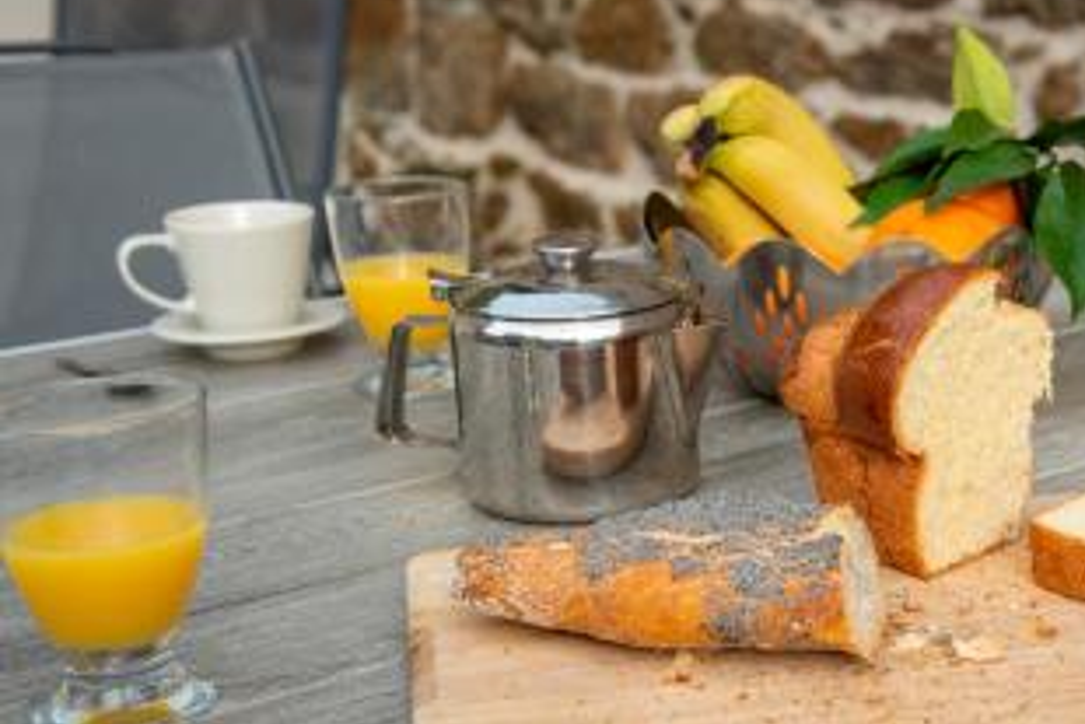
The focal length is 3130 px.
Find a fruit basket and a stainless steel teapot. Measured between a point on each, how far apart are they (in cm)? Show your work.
Fruit basket: pixel (806, 285), depth ≈ 167.7 cm
Stainless steel teapot: pixel (568, 382), depth ≈ 149.9 cm
Difference across the image ≈ 12.3 cm
Depth difference = 167.7 - 149.9 = 17.8 cm
Straight-line distance = sqrt(difference across the image^2 + depth difference^2) = sqrt(12.3^2 + 17.8^2) = 21.6 cm
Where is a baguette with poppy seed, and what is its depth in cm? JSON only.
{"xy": [694, 578], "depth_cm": 132.7}
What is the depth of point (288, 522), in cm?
155.8
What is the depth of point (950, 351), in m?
1.465
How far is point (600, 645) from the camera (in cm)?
134.8
